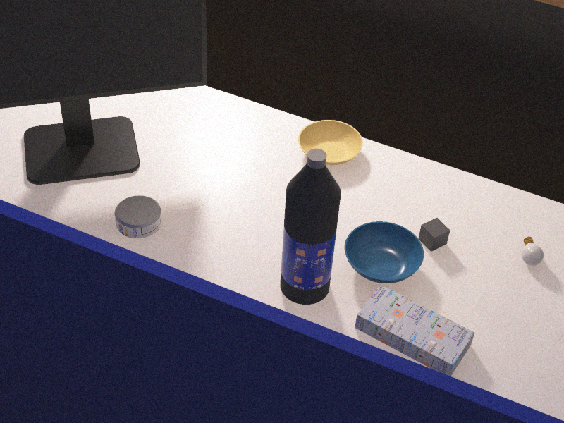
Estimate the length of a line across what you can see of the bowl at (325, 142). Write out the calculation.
Physical size ≈ 13.0 cm
Endpoints: (298, 142), (362, 142)
Size in pixels = 362 - 298 = 64 px
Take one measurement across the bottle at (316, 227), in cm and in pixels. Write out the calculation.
Physical size ≈ 8.5 cm
Endpoints: (284, 224), (336, 229)
Size in pixels = sqrt((336 - 284)^2 + (229 - 224)^2) = 52 px
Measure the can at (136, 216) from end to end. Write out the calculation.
Physical size ≈ 8.3 cm
Endpoints: (115, 216), (161, 216)
Size in pixels = 161 - 115 = 46 px
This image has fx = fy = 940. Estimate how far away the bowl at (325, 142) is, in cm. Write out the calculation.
Distance from the camera = focal length * physical size / size in pixels = 940 * 13.0 / 64 = 190.9 cm
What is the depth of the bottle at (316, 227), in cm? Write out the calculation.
Distance from the camera = focal length * physical size / size in pixels = 940 * 8.5 / 52 = 153.7 cm
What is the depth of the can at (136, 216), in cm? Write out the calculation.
Distance from the camera = focal length * physical size / size in pixels = 940 * 8.3 / 46 = 169.6 cm
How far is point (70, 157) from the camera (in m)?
1.855
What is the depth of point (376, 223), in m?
1.721
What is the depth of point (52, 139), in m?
1.891
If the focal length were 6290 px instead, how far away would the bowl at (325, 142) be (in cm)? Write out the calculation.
Distance from the camera = focal length * physical size / size in pixels = 6290 * 13.0 / 64 = 1277.7 cm
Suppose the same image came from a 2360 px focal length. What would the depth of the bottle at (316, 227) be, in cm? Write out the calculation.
Distance from the camera = focal length * physical size / size in pixels = 2360 * 8.5 / 52 = 385.8 cm
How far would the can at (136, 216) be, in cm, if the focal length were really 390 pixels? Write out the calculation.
Distance from the camera = focal length * physical size / size in pixels = 390 * 8.3 / 46 = 70.4 cm
